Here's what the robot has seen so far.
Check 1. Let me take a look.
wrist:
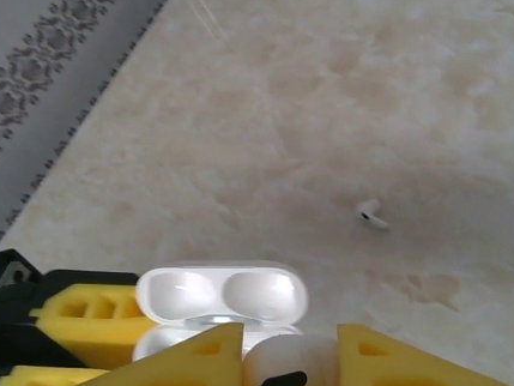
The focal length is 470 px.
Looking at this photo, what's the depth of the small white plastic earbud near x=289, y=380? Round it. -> Its depth is about 0.08 m.
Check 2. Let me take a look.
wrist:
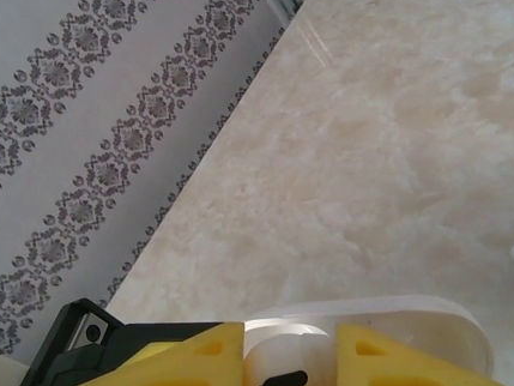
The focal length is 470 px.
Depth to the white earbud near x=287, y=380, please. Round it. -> Looks like 0.09 m.
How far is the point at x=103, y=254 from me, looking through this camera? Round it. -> It's roughly 0.67 m from the lens.
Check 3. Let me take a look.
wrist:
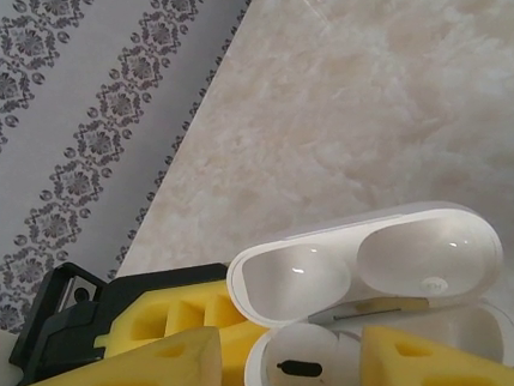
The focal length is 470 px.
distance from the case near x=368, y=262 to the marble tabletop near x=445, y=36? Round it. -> That's roughly 0.40 m.
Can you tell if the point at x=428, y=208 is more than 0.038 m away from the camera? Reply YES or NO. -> YES
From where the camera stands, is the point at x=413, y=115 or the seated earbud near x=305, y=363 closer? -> The seated earbud near x=305, y=363 is closer.
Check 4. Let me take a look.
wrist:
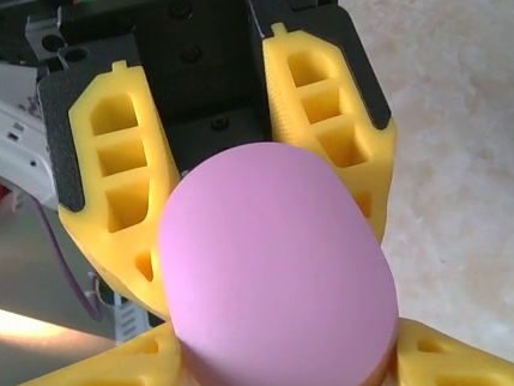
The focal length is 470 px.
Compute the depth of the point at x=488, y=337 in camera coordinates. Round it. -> The point at x=488, y=337 sits about 0.34 m away.
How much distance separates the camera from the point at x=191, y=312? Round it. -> 0.08 m, roughly.
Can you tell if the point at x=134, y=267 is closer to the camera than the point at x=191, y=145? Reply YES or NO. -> YES
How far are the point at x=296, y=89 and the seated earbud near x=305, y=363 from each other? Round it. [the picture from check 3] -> About 0.47 m.
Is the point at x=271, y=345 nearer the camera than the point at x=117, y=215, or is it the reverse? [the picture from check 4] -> Going with the point at x=271, y=345.
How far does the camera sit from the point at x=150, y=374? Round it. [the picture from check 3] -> I'd estimate 0.07 m.
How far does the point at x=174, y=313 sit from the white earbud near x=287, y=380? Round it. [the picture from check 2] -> That's roughly 0.47 m.
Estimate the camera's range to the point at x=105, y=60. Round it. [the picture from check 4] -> Looks like 0.12 m.
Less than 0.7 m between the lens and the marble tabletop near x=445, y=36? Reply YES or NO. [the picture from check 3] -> YES
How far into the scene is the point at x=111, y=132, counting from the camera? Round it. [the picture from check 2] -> I'd say 0.65 m.
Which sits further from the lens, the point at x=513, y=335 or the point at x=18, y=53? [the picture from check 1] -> That would be the point at x=18, y=53.
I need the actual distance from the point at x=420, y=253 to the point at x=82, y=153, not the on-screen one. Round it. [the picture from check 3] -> Roughly 0.59 m.
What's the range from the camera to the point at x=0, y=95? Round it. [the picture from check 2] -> 0.55 m from the camera.
